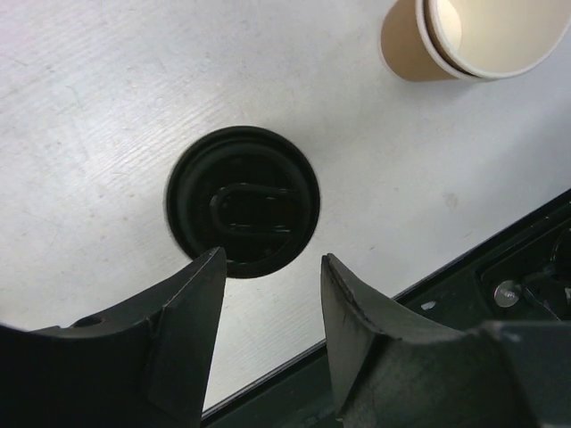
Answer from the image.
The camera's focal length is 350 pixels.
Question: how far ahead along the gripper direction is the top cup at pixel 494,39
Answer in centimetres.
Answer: 15.4 centimetres.

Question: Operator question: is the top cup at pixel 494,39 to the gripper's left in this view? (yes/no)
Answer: No.

